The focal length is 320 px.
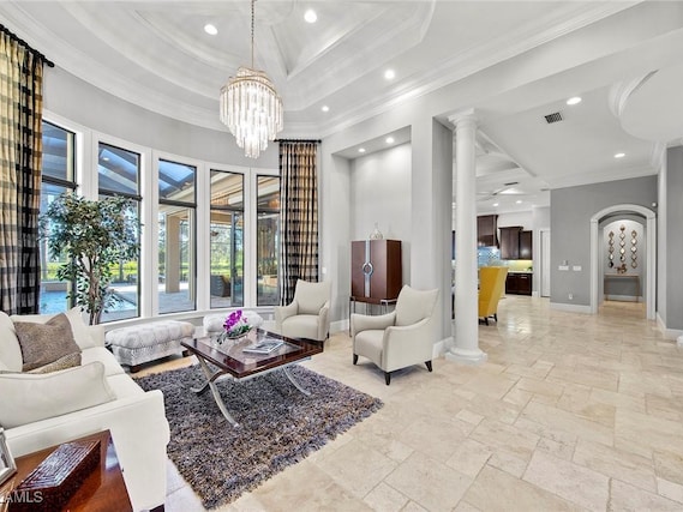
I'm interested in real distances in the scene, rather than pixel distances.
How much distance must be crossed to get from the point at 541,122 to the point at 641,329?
4.20 metres

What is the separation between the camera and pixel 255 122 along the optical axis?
10.5 feet

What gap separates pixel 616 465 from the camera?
204cm

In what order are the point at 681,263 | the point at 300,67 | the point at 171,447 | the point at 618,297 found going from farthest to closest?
the point at 618,297
the point at 681,263
the point at 300,67
the point at 171,447

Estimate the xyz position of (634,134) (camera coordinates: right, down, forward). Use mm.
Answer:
(4159, -1720, 4465)

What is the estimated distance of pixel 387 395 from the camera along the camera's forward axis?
305 cm

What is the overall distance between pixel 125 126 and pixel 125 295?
7.81 feet

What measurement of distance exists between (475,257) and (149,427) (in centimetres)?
368

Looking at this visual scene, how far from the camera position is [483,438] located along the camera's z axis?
7.69ft

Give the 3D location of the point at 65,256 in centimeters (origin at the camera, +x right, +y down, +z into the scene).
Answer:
(-322, 0, 373)

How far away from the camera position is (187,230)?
5.29 m

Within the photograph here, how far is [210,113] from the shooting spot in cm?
515

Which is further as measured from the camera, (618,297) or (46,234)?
(618,297)

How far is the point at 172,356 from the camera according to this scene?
13.3 feet

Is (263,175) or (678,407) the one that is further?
(263,175)

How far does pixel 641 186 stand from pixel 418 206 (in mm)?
5998

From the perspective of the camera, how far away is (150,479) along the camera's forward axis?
5.23ft

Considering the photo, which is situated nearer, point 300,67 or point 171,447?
point 171,447

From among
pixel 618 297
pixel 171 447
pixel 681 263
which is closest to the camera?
pixel 171 447

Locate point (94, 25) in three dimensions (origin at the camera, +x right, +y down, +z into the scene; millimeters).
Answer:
(-2576, -2400, 3330)

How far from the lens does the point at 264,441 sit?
7.49 feet

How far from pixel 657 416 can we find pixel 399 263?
317cm

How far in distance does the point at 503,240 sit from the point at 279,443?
1121 cm
